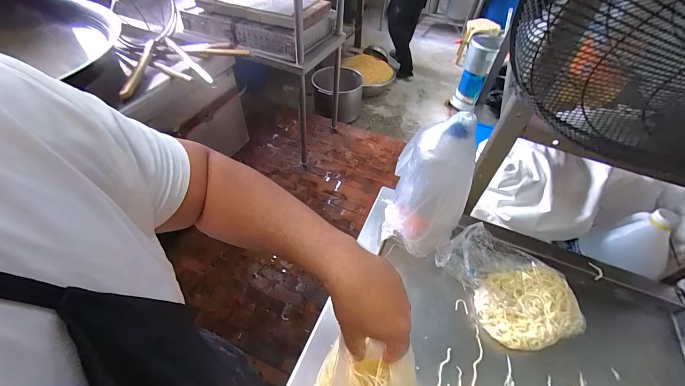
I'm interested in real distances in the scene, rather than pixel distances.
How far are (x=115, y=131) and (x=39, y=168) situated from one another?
0.066m

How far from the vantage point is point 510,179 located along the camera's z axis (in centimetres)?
69.1

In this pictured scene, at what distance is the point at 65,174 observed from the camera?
0.582 ft

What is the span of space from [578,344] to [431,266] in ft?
0.893

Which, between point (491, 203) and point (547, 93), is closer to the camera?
point (547, 93)

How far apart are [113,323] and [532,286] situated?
609 mm

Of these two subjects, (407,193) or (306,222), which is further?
(407,193)

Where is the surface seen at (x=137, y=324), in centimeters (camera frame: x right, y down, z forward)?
(-13.1, 8.4, 18.9)

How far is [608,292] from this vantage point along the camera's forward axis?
580 mm

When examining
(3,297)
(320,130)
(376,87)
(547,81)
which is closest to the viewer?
(3,297)

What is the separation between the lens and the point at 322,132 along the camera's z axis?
6.784 ft

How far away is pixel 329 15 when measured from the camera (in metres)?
1.617

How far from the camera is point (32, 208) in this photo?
0.513 feet

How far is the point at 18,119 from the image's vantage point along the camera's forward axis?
166mm

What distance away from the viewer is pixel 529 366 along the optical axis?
1.623ft

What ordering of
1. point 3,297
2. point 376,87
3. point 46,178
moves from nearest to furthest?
point 3,297 → point 46,178 → point 376,87

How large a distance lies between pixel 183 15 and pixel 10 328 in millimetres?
1900

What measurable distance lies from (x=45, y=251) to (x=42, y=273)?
1.1 centimetres

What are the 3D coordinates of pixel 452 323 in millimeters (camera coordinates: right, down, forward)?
(201, 239, 540)

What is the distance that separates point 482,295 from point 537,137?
300 mm

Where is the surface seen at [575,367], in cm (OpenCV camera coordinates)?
(39.2, 29.4, 49.6)

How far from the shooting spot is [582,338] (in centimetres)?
52.5

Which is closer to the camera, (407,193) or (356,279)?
(356,279)
